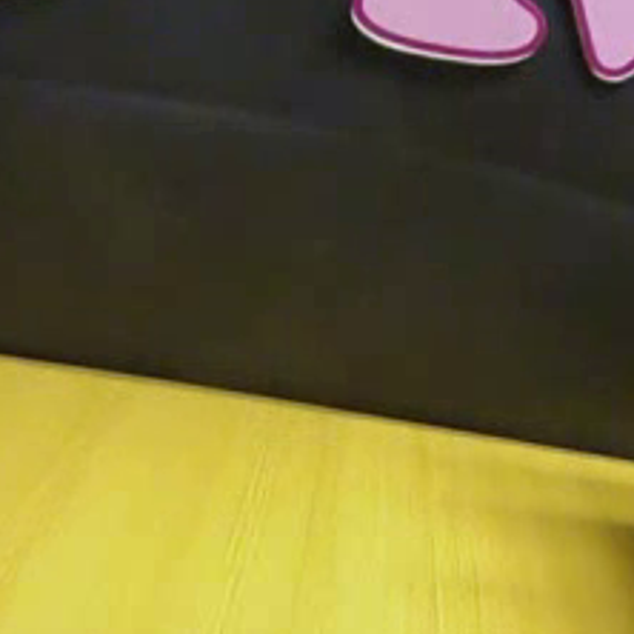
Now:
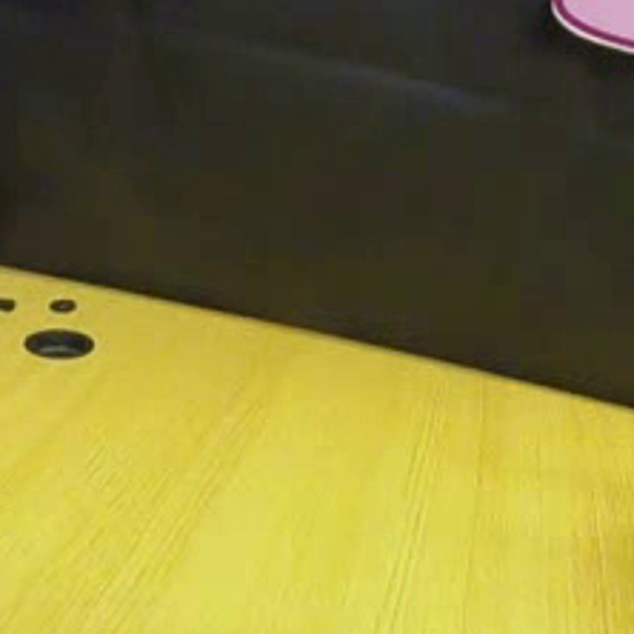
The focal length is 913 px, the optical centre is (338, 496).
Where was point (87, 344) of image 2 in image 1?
out of view
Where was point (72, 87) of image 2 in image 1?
out of view
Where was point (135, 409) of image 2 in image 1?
out of view
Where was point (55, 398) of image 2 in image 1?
out of view
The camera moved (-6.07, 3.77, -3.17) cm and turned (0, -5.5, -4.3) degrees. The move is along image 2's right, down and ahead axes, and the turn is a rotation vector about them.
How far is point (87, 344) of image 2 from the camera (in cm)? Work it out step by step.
Match in image 1: out of view, so can't triangulate
Estimated depth ≈ 68.2 cm
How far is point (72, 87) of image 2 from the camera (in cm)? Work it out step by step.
Match in image 1: out of view, so can't triangulate
Estimated depth ≈ 60.3 cm
